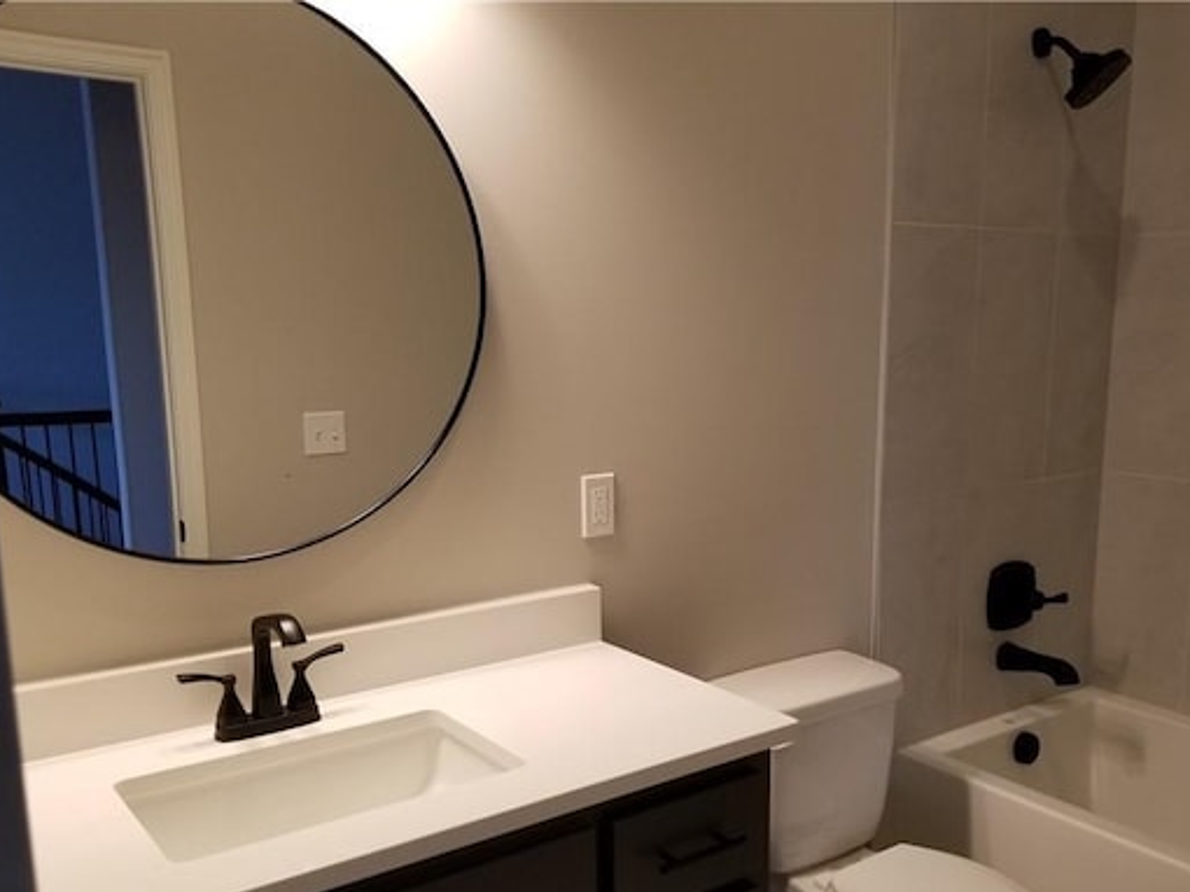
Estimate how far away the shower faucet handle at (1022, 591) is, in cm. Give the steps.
Opposite edges: (985, 596), (1069, 596)
Actual span ≈ 19.4 cm
Span in the image = 1069 − 985 = 84 px
Focal length ≈ 1190 px
Distance from the camera = focal length × actual span ÷ span in the image = 1190 × 19.4 ÷ 84 = 274.8 cm
